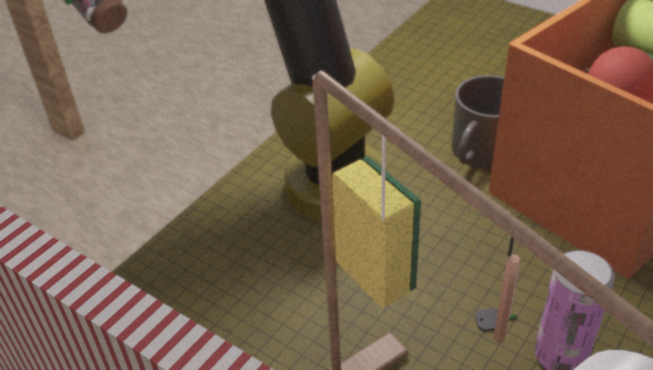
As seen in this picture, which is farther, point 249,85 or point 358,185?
point 249,85

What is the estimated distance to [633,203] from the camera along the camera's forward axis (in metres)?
0.788

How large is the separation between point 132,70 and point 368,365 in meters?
1.794

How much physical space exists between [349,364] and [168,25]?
1.997 m

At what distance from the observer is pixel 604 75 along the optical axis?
0.819 meters

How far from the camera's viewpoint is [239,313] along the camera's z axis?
833 millimetres

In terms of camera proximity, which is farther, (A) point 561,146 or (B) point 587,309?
(A) point 561,146

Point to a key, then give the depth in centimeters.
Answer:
(488, 319), 80.8 centimeters

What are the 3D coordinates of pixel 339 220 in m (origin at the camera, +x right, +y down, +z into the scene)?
(0.010, 0.027, 0.575)

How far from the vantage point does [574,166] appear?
2.710 ft

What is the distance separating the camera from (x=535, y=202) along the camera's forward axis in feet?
2.957

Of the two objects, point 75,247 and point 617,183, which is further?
point 75,247

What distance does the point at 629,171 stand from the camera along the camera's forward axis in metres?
0.771

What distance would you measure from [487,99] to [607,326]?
35.9 centimetres

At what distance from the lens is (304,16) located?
79.5 cm

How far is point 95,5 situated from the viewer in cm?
110.1

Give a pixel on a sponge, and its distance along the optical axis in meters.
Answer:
[373,237], 0.539 meters

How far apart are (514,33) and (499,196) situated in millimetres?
406

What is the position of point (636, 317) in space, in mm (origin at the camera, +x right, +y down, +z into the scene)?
(142, 61, 345)
